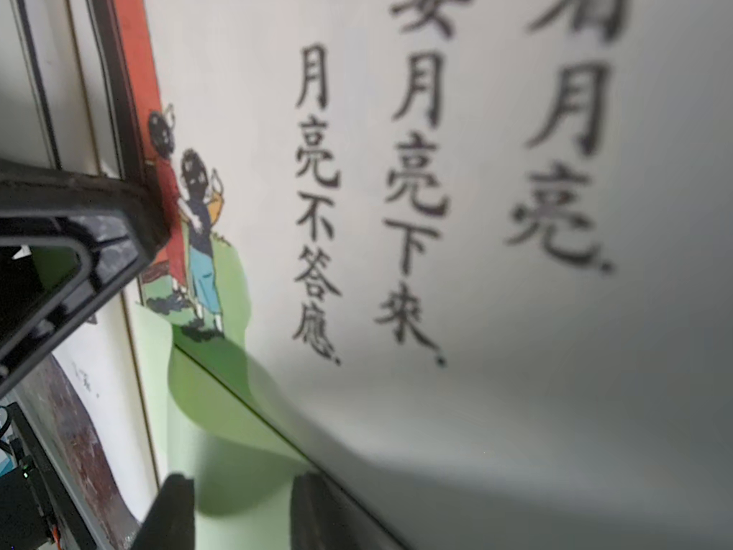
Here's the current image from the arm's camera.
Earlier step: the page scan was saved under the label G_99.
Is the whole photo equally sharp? No, the printed characters toward the right and top right look blurrier than those in the middle.
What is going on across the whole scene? A white page with large black Chinese characters fills most of the view, beside a colourful drawing of two figures standing on green ground. Dark gripper parts reach in from the left and bottom edges. At the lower left there is a glimpse of a brownish surface and some dark equipment.
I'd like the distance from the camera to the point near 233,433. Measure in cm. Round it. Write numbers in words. ten centimetres
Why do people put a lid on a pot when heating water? A lid traps heat and steam, so the water boils sooner.
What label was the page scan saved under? It was saved under the label G_99.
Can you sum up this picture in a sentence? It is a close-up of an illustrated page with vertical lines of Chinese text, with dark gripper parts at the edges.
